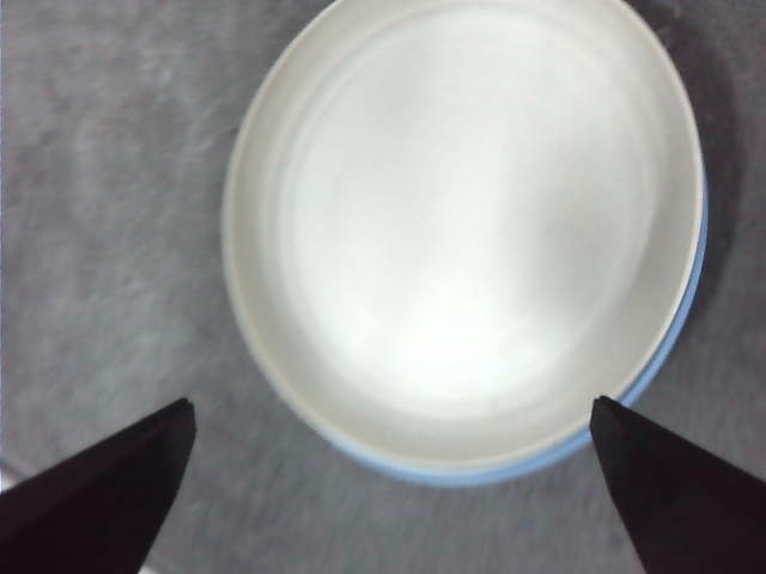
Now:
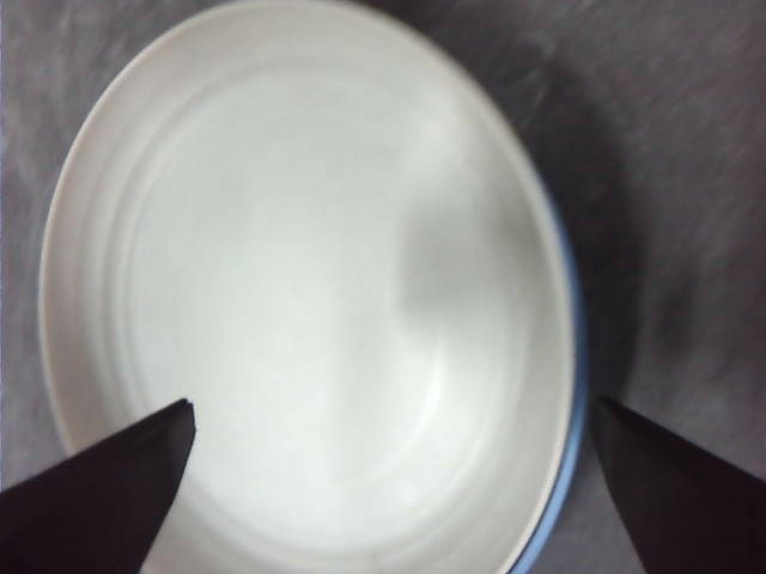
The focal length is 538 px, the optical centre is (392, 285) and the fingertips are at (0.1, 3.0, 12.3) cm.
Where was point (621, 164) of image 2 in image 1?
[732, 97]
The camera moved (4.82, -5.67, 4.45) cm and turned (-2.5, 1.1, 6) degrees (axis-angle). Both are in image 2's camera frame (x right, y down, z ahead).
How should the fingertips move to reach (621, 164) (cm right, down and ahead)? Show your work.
Same point in image 1: (732, 97)
Lens distortion: small
Without the rotation = (732, 97) rotated by (2.5, -1.1, -6) degrees = (701, 38)
Disparity in y = 38 - 164 = -126 px
Pixels from centre = 38 - 285 = -247 px
Depth = (focal length * move down - pixels from centre * move ahead) / disparity = (538 * (-5.67) - (-247) * 4.45) / (-126) = (-3050.46 - (-1099.15)) / (-126) = -1951.31 / (-126) = 15.5 cm
Right of the camera = (x - centre x) * depth / focal length = (621 - 392) * 15.5 / 538 = 6.6 cm
Down from the camera = (y - centre y) * depth / focal length = (164 - 285) * 15.5 / 538 = -3.5 cm
Offset = (right, down, depth) - fingertips = (6.6, -3.5, 15.5) - (0.1, 3.0, 12.3) = (6.5, -6.5, 3.2) cm
Between the fingers? no
